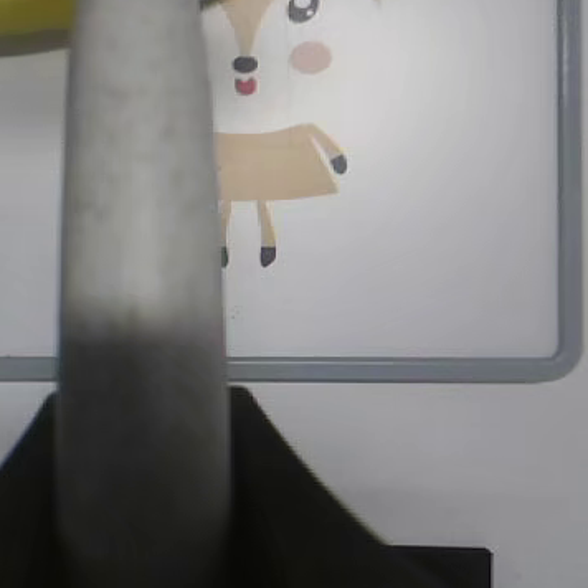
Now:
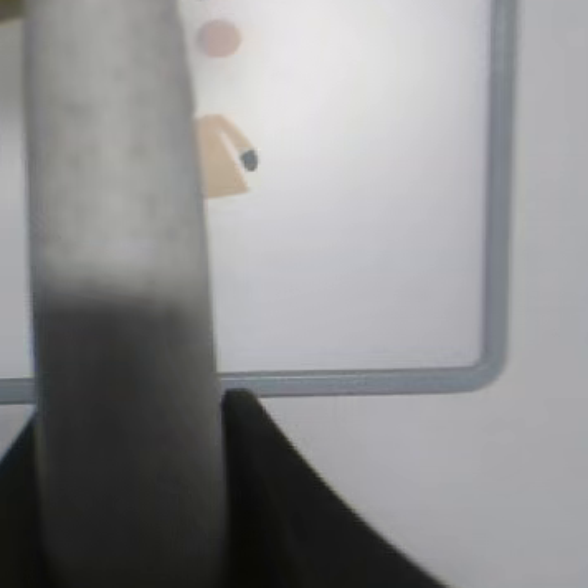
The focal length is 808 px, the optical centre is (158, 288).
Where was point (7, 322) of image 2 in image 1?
hidden
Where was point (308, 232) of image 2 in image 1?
[389, 230]
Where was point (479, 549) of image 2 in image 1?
[544, 529]
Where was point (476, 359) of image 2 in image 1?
[553, 352]
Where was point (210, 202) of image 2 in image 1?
[300, 201]
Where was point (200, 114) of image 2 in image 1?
[293, 124]
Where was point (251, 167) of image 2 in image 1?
[341, 170]
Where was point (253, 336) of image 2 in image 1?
[336, 325]
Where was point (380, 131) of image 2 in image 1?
[460, 139]
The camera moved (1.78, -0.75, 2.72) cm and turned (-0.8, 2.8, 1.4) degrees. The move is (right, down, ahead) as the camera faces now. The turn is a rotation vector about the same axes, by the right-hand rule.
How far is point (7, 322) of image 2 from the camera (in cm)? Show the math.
In image 1: hidden, so can't triangulate
Depth ≈ 25.7 cm
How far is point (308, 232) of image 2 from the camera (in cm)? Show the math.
In image 1: (389, 230)
Lens distortion: small
Without the rotation = (389, 230) rotated by (0.8, -2.8, -1.4) degrees = (345, 214)
Parallax in x = 345 − 308 = 37 px
Pixels from centre = 345 − 158 = 187 px
Depth = (focal length × move right − pixels from centre × move ahead) ÷ parallax = (808 × 1.78 − 187 × 2.72) ÷ 37 = (1438.24 − 508.64) ÷ 37 = 929.6 ÷ 37 = 25.1 cm
